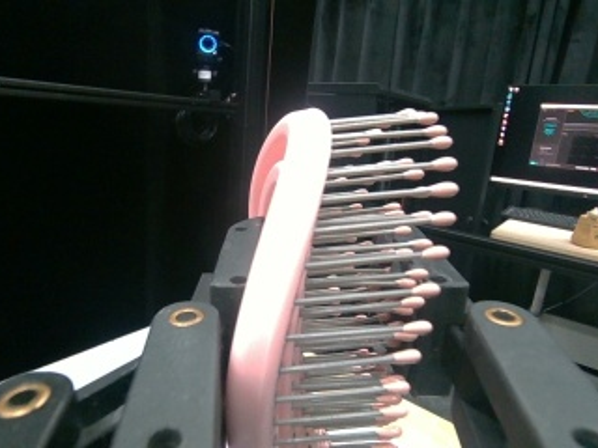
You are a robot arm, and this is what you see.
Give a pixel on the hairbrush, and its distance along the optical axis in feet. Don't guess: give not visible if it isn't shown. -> <283, 280>, 0.2 ft
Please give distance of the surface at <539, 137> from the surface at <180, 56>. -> 4.0 ft.
